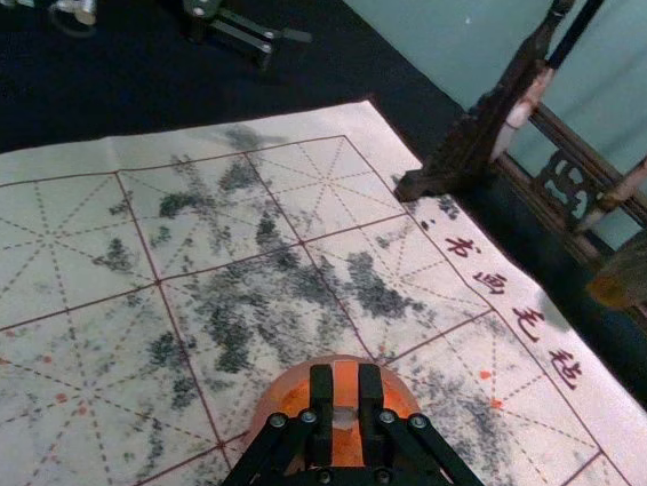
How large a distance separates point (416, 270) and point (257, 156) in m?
0.154

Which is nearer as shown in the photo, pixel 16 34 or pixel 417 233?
pixel 417 233

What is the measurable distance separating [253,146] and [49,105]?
15.6cm

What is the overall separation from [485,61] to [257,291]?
34.1 cm

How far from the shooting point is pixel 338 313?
282 millimetres

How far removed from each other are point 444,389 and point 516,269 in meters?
0.127

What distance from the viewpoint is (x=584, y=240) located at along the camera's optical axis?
289 mm

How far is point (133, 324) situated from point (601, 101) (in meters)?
0.393

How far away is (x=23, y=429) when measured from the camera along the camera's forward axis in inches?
8.04

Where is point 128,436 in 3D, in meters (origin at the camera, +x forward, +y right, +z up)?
(0.213, -0.092, -0.091)

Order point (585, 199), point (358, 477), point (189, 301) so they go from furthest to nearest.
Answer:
point (585, 199)
point (189, 301)
point (358, 477)

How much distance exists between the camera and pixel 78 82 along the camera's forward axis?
0.363 meters

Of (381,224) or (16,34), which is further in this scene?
(16,34)

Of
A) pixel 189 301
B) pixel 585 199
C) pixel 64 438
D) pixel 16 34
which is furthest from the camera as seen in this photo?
pixel 16 34

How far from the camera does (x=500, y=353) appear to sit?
0.943ft

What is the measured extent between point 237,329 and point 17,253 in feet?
0.438

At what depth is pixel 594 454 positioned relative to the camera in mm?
260

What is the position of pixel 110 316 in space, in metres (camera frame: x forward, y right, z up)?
(0.247, -0.117, -0.040)

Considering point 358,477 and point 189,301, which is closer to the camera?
point 358,477

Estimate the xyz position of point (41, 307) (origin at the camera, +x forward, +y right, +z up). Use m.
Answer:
(0.241, -0.151, -0.034)

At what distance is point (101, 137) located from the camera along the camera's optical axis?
1.083 feet

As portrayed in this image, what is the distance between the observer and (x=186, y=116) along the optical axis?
37.1 centimetres

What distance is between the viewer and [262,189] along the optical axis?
33.7cm
